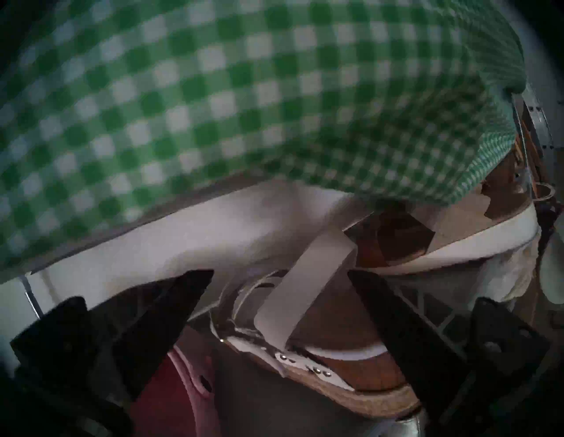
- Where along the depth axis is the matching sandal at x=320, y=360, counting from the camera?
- approx. 4.4 inches
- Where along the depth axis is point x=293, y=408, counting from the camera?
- approx. 5.4 inches
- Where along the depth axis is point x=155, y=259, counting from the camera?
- approx. 12.2 inches
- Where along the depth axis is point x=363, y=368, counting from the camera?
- approx. 3.8 inches
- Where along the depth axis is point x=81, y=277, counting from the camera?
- approx. 10.6 inches
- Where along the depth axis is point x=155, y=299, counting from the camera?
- approx. 3.0 inches
